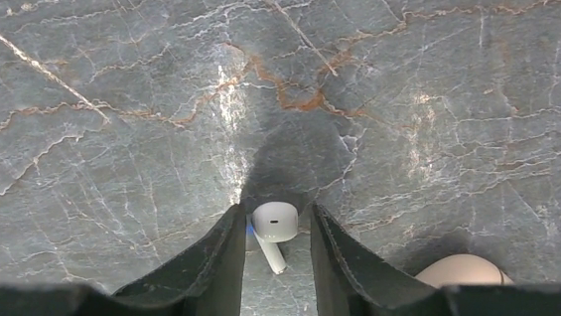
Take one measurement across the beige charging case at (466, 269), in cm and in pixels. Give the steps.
Physical span ≈ 2.7 cm
Endpoints: (420, 272), (498, 268)
Apparent span = √((498 - 420)² + (272 - 268)²) = 78 px
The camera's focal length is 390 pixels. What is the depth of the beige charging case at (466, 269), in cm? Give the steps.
Depth = focal length × physical span / apparent span = 390 × 2.7 / 78 = 13.5 cm
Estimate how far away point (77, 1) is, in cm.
13.9
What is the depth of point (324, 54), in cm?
13.5
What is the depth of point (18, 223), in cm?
17.0
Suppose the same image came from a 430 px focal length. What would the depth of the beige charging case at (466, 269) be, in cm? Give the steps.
Depth = focal length × physical span / apparent span = 430 × 2.7 / 78 = 14.9 cm
